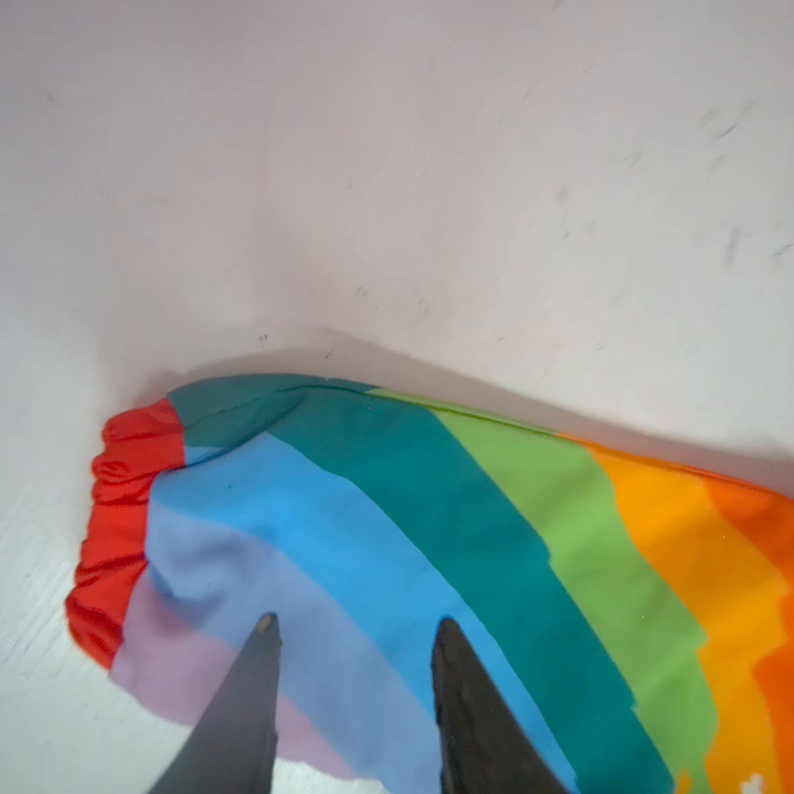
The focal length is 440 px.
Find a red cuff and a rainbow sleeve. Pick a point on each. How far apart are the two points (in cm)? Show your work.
Red cuff: pixel (113, 550), depth ≈ 14.3 cm
Rainbow sleeve: pixel (333, 523), depth ≈ 14.9 cm
Difference across the image ≈ 7.1 cm
Depth difference = 14.9 − 14.3 = 0.6 cm
Distance = √(difference across the image² + depth difference²) = √(7.1² + 0.6²) = 7.1 cm
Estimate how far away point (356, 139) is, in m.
0.158
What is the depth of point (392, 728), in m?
0.163
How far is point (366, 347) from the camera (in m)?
0.162
